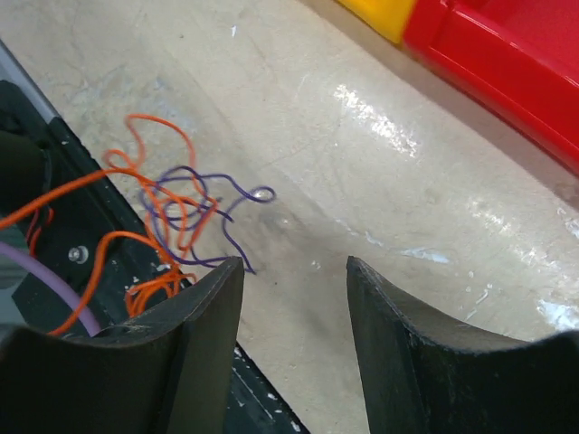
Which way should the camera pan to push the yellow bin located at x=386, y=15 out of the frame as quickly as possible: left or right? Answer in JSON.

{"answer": "left"}

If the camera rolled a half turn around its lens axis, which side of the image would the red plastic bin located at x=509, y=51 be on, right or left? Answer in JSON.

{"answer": "left"}

